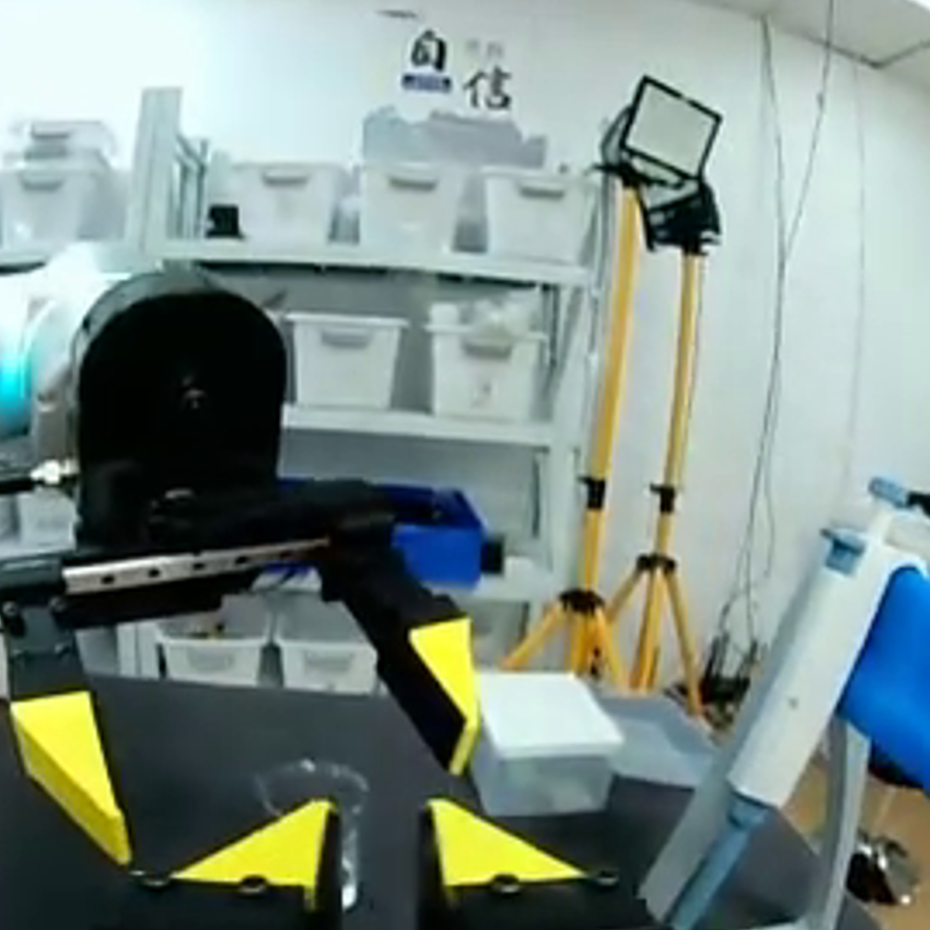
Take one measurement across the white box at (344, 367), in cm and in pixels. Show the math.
Actual size ≈ 22.8 cm
Endpoints: (343, 406), (347, 317)
Apparent size = √((347 - 343)² + (406 - 317)²) = 89 px
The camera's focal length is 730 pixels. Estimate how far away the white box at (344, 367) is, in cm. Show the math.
Distance = focal length × actual size / apparent size = 730 × 22.8 / 89 = 187.0 cm
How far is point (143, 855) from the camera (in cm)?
45.0
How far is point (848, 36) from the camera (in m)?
1.866
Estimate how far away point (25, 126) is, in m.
1.620
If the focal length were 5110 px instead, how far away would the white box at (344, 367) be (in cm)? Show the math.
Distance = focal length × actual size / apparent size = 5110 × 22.8 / 89 = 1309.1 cm
